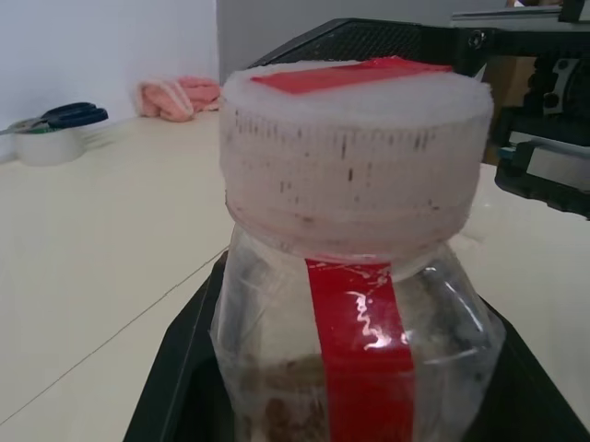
Q: The spot at pixel (146, 77): less than 20 in from camera?
A: Nope.
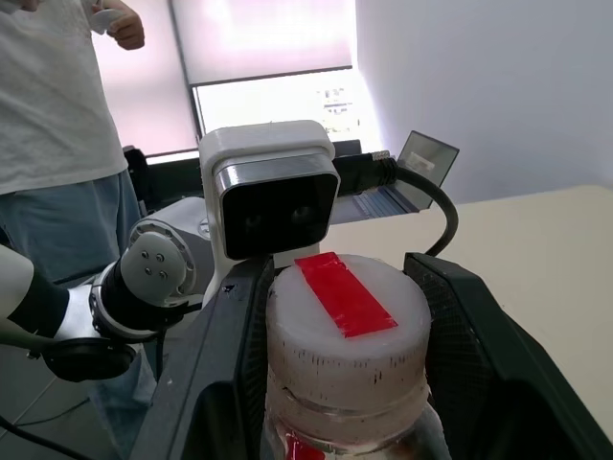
Q: The spot at pixel (204, 150): less than 2 in from camera?
A: Nope.
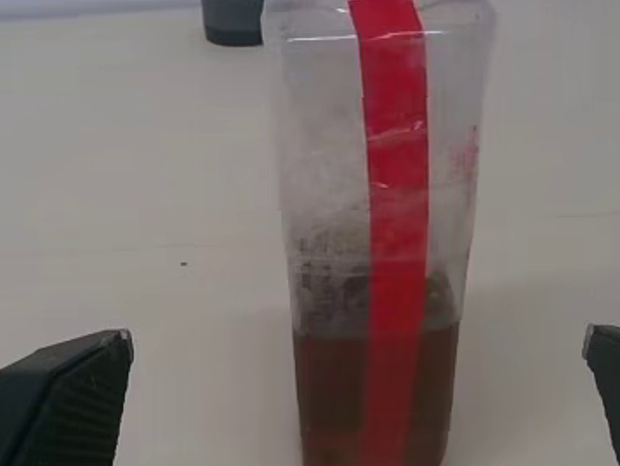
Q: The spot at pixel (301, 93): less than 10 in from camera?
A: Yep.
